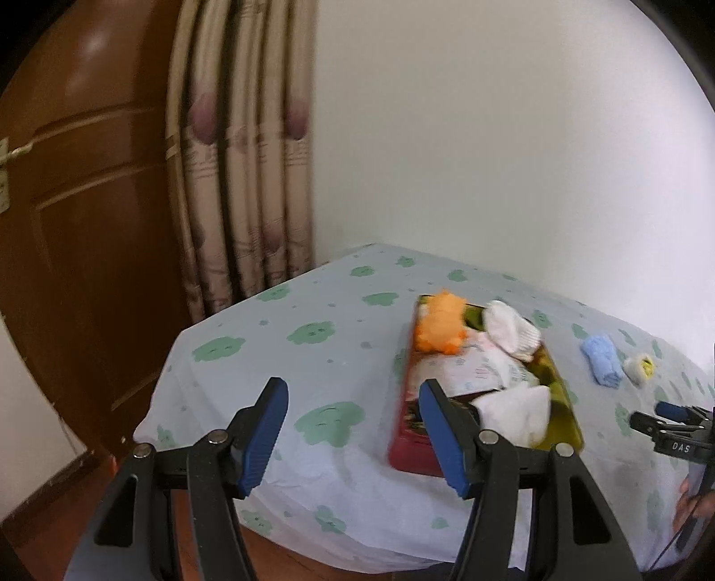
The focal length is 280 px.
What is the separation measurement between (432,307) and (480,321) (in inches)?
3.38

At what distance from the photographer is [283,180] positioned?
2.427ft

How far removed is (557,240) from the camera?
1.627ft

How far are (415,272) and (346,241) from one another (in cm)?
31.7

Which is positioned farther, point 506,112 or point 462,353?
point 506,112

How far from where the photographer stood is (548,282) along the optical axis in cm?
54.7

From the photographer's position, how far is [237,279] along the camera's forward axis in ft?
2.44

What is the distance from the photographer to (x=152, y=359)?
674mm

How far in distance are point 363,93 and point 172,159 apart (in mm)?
518

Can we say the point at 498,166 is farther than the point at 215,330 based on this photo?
Yes

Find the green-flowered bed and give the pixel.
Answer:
(312, 366)

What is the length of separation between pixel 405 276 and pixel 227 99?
624mm

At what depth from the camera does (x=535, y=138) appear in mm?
423

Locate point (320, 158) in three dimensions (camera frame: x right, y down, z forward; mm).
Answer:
(-101, -456, 746)

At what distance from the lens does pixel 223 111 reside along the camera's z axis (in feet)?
1.62

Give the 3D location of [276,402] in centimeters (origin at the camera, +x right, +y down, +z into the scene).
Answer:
(-2.9, 3.6, 9.9)

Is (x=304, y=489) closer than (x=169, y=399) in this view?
Yes

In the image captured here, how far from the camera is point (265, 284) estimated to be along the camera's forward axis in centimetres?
83.7
